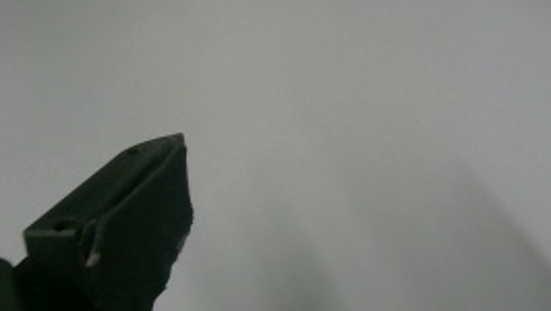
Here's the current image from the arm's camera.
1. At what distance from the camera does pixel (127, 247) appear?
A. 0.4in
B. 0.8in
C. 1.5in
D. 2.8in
D.
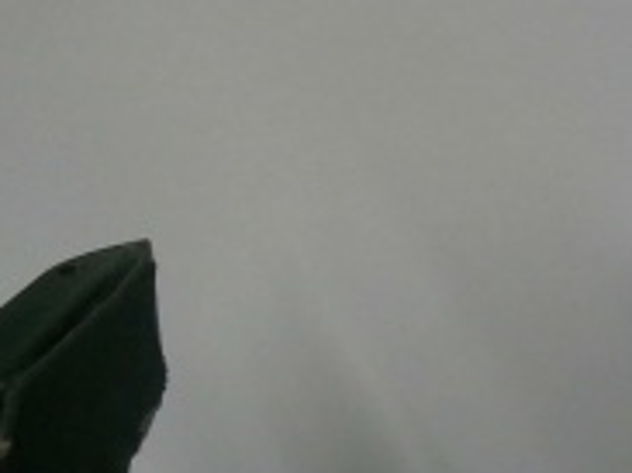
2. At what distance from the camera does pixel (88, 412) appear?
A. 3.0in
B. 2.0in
A.
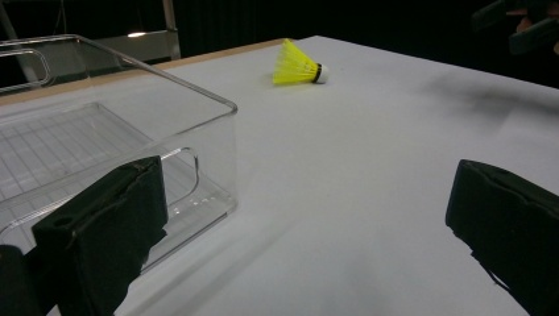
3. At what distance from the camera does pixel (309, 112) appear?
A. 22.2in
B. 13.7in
B.
